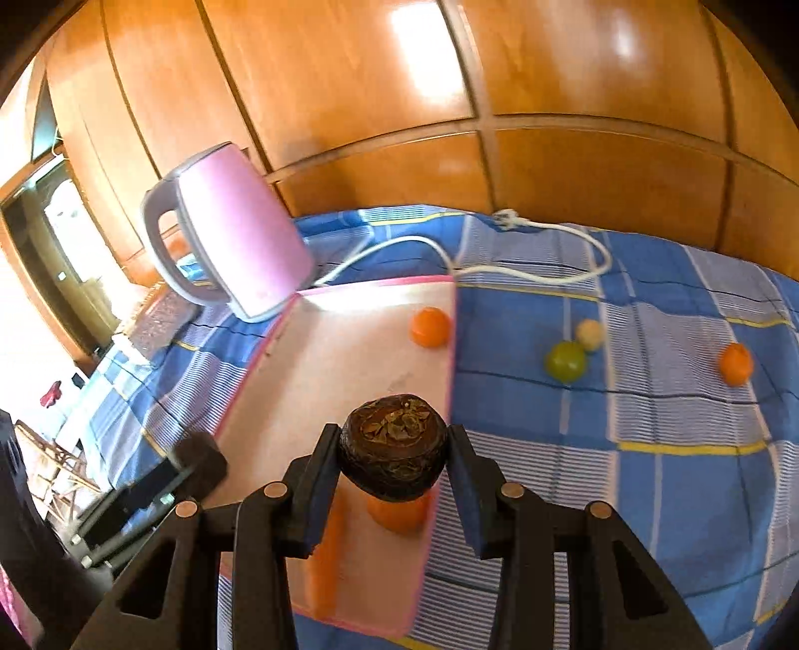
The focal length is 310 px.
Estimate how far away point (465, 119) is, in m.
0.321
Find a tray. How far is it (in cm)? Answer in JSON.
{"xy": [339, 348], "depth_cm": 30.5}
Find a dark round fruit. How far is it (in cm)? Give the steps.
Position in the image: (392, 441)
Edge pixels: (337, 447), (446, 447)
Span in the image = 446 - 337 = 109 px
Actual span ≈ 3.9 cm
Depth = focal length * actual span / span in the image = 310 * 3.9 / 109 = 11.1 cm
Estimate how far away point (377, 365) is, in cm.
27.5
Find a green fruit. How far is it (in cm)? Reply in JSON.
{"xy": [567, 357], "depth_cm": 20.1}
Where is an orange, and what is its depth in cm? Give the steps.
Position in the image: (431, 326)
Edge pixels: (410, 324), (450, 329)
Span in the image = sqrt((450 - 410)^2 + (329 - 324)^2) = 40 px
Actual span ≈ 3.4 cm
Depth = focal length * actual span / span in the image = 310 * 3.4 / 40 = 26.4 cm
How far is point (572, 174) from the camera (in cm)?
31.2
